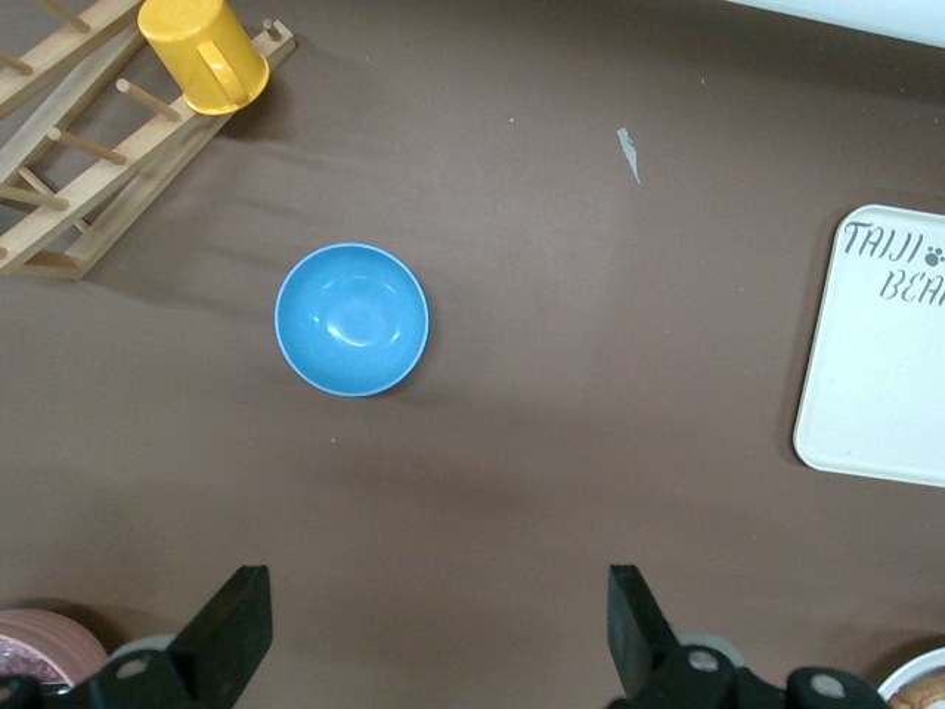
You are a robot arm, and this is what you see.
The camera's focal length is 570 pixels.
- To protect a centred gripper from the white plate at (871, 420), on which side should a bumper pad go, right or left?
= right
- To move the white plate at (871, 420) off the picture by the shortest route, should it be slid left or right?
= right
